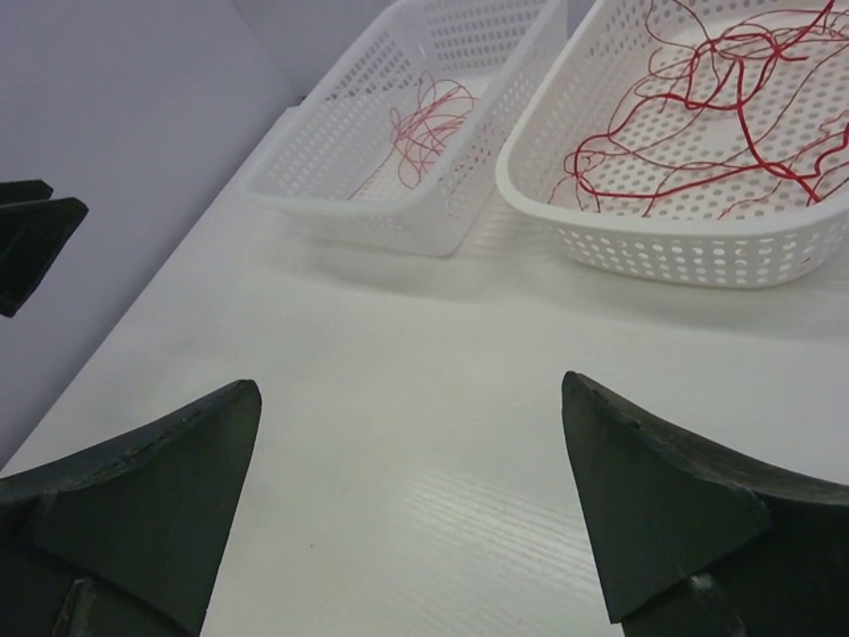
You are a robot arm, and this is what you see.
Query: How close are the fingertips to the white perforated plastic basket near [776, 239], distance-wise?
Options: 23.5 cm | 37.8 cm | 61.0 cm
Result: 23.5 cm
